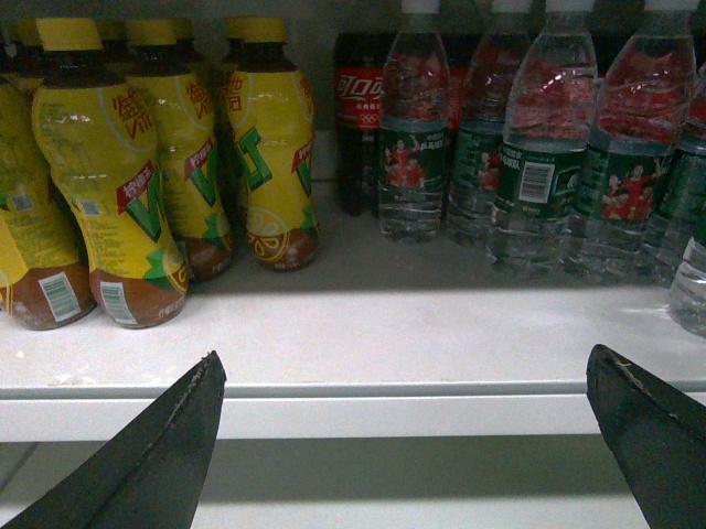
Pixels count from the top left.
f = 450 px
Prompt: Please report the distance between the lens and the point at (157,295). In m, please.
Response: 0.320 metres

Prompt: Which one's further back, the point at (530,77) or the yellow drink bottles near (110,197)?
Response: The point at (530,77)

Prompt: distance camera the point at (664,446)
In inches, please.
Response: 3.1 inches

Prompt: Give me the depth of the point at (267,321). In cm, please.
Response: 34.3 centimetres

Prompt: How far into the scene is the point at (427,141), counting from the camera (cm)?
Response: 40.1 centimetres

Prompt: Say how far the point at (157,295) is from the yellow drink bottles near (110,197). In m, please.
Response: 0.079 metres

